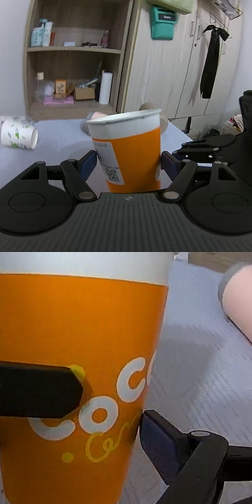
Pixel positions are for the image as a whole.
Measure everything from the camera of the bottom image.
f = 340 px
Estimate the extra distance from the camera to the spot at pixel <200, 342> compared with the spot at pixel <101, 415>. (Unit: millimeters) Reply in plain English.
It's 216 mm farther away.
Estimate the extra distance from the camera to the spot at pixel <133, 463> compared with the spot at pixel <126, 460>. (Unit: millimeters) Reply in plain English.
It's 107 mm farther away.
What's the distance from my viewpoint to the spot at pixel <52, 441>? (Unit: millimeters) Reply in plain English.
112 mm from the camera.
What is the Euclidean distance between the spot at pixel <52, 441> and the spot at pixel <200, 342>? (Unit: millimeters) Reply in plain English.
Somewhere around 243 mm.
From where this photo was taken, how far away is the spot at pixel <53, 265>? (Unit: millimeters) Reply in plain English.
Around 92 mm.
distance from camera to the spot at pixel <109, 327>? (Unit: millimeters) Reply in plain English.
106 mm or so.
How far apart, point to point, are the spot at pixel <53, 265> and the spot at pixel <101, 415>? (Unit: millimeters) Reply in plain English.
Roughly 50 mm.
